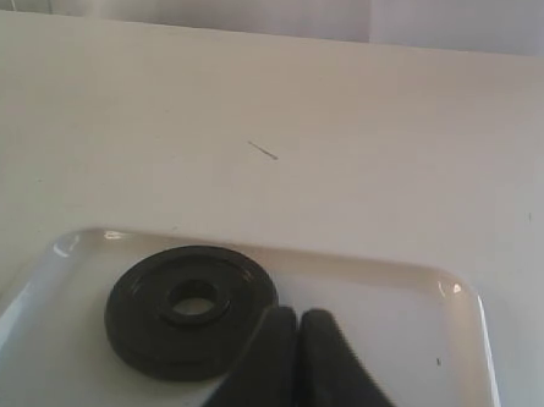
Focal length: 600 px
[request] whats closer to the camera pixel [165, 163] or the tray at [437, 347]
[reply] The tray at [437, 347], I think.
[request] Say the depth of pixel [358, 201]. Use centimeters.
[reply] The camera is 44.7 centimeters from pixel [358, 201].
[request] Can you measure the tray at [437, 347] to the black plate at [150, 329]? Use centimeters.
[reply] Roughly 15.8 centimeters.
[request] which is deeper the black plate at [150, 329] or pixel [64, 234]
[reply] My answer is pixel [64, 234].
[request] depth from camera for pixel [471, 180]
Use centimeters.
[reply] Estimated at 47.1 centimeters.
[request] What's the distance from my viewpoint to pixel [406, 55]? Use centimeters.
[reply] Its depth is about 67.2 centimeters.
